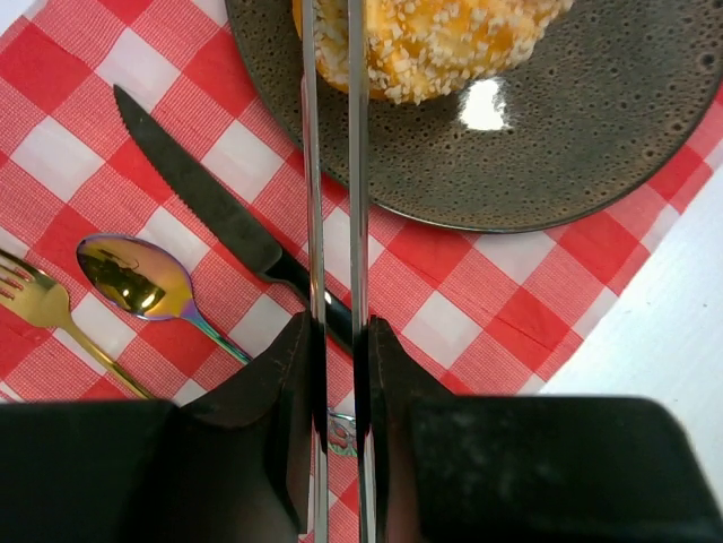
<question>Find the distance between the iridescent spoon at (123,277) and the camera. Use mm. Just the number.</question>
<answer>197</answer>
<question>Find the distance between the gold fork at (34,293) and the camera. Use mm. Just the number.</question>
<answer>208</answer>
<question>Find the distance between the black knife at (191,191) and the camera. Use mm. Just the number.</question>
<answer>212</answer>
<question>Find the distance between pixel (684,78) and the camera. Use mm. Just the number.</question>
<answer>214</answer>
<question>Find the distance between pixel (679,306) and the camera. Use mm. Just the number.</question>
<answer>236</answer>
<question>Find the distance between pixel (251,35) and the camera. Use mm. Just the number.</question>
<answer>196</answer>
